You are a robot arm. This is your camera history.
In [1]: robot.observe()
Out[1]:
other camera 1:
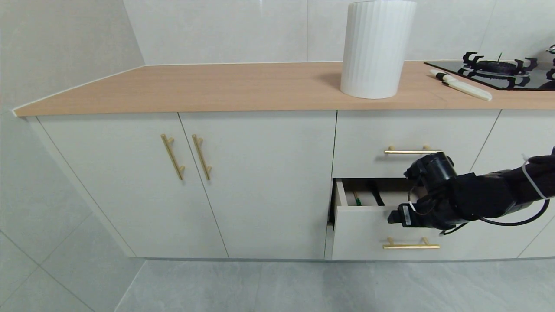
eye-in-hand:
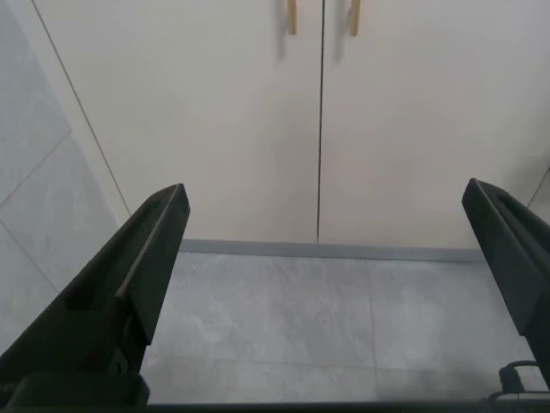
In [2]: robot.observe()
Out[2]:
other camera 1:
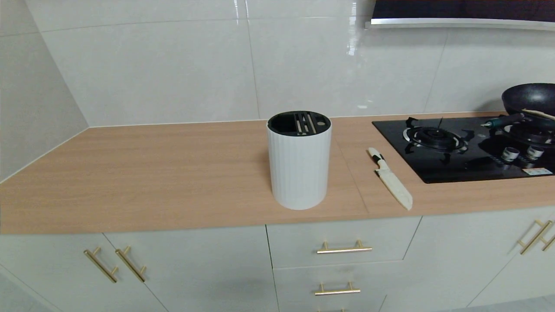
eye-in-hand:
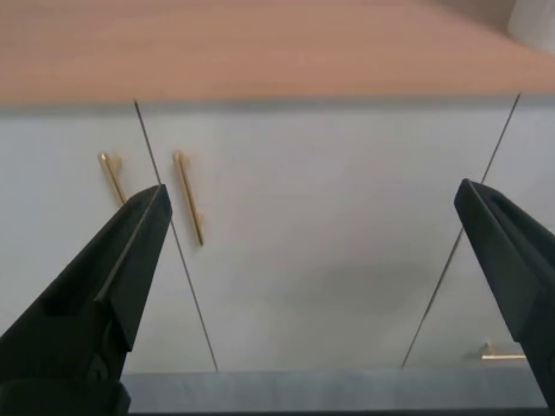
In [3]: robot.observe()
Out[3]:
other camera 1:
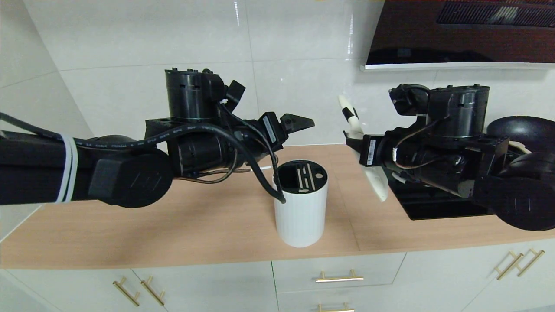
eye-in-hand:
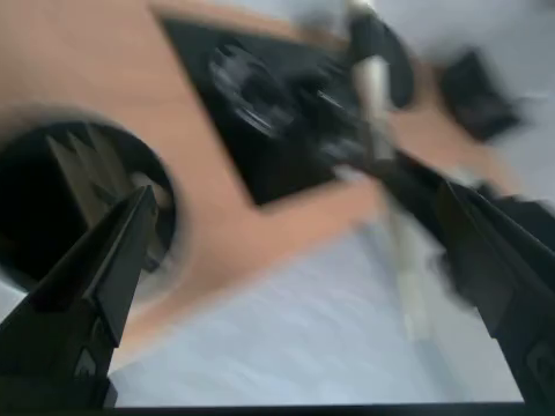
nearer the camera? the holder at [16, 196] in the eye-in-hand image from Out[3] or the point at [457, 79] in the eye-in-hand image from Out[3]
the holder at [16, 196] in the eye-in-hand image from Out[3]
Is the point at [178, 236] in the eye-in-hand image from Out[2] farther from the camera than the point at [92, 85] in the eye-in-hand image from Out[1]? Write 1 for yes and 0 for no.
0
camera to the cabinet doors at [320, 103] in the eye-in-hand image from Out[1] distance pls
approx. 60.3 centimetres
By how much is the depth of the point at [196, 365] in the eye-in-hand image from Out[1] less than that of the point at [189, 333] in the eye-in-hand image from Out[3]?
51.6 centimetres
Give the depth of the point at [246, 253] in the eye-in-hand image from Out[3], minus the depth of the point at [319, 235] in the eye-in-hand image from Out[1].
-22.5 centimetres
